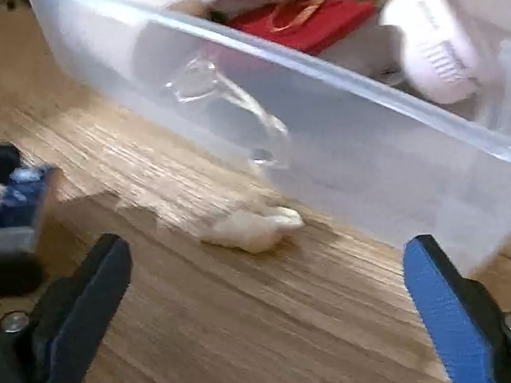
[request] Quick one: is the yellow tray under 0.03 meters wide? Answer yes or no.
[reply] Yellow tray not found.
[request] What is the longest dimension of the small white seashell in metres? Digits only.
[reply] 0.038
